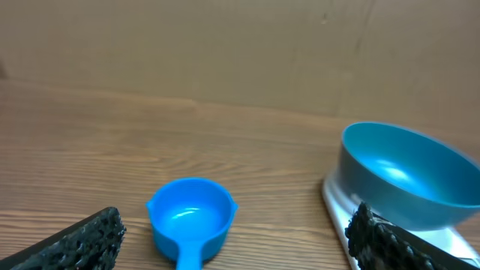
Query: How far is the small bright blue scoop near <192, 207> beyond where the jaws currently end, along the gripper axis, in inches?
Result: Roughly 6.2 inches
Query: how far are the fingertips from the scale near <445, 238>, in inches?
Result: Roughly 13.1 inches
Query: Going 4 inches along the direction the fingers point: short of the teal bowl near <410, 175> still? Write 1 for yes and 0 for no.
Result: 1
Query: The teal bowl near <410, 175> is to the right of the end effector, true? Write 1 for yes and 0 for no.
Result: 1
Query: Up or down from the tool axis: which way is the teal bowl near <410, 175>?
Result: Down
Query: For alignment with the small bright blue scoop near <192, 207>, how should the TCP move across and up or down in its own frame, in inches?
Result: Left 2.3 inches; down 5.4 inches
